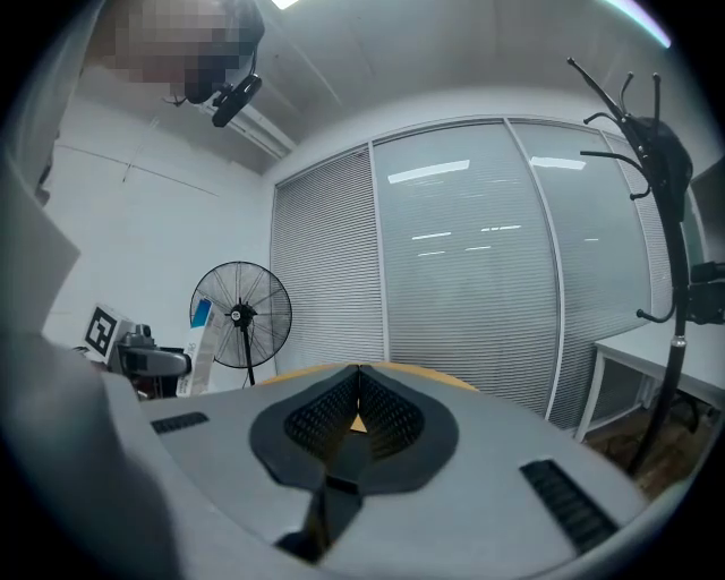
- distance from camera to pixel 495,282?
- 82.6 centimetres
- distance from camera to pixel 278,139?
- 129.9 centimetres
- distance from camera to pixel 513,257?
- 78.6 centimetres
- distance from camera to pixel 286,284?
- 141.4 centimetres
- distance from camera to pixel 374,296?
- 110.7 centimetres
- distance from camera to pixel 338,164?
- 127.2 centimetres
